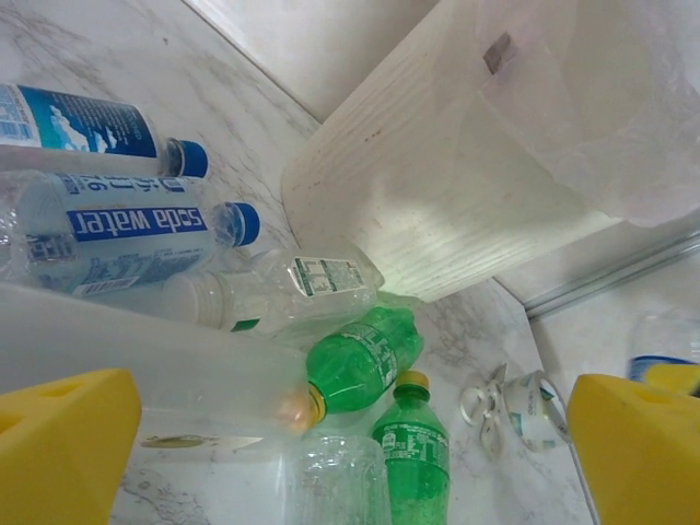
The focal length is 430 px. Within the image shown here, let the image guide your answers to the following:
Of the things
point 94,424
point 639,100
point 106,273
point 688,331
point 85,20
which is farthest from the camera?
point 688,331

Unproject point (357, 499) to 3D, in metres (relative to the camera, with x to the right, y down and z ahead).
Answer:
(0.005, 0.140, 0.249)

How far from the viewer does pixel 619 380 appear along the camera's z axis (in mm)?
85

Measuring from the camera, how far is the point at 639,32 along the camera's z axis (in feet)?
0.785

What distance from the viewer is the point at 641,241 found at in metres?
0.762

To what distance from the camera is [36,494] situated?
68 millimetres

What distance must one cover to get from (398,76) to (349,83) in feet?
0.735

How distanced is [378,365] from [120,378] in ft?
0.790

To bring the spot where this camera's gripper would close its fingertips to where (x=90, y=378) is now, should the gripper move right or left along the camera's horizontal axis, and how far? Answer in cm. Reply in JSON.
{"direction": "left", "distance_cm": 5.3}

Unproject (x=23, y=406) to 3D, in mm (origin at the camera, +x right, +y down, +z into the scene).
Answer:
(-57, 26, 75)

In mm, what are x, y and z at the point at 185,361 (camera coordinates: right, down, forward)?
(-80, 49, 208)

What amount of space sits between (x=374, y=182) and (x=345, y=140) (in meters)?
0.051

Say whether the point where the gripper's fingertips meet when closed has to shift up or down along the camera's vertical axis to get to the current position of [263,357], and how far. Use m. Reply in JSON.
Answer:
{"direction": "down", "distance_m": 0.026}

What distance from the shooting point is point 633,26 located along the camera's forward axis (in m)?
0.239

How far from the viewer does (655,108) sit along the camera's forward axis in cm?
24.7

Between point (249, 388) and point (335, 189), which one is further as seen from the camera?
point (335, 189)

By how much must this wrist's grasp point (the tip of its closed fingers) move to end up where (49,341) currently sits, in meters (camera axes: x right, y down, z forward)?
(-0.119, 0.002, 0.073)

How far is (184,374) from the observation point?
20.5cm

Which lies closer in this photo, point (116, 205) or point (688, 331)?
point (116, 205)

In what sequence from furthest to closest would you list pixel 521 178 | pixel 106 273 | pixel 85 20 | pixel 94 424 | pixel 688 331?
1. pixel 688 331
2. pixel 85 20
3. pixel 521 178
4. pixel 106 273
5. pixel 94 424

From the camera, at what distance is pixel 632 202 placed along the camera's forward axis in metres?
0.283

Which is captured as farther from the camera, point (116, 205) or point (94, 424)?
point (116, 205)

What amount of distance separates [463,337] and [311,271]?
0.353 m

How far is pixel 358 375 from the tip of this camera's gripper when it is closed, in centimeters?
21.2

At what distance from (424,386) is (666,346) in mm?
573

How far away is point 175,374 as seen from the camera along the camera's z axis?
20.1 cm

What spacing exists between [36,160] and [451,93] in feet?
0.834
